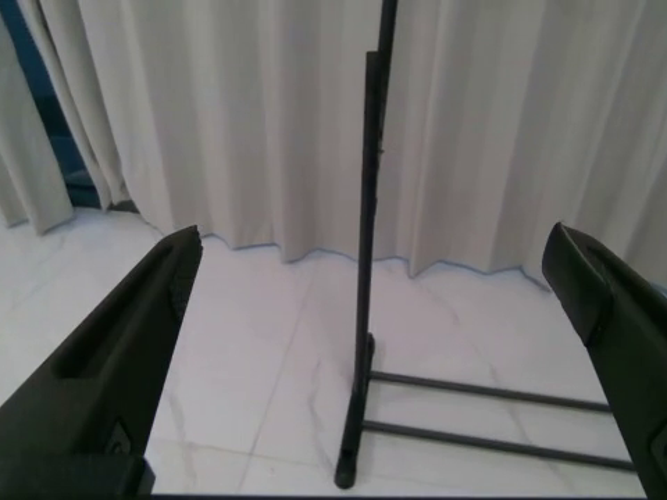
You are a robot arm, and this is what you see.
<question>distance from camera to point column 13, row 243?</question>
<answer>~1.54 meters</answer>
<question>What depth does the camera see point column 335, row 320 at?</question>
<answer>~1.27 meters</answer>
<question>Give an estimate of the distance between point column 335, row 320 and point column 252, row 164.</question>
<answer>~0.56 meters</answer>
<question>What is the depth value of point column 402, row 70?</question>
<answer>~1.21 meters</answer>
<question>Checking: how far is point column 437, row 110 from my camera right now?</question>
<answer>~1.21 meters</answer>
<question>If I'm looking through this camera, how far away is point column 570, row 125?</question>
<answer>~1.19 meters</answer>
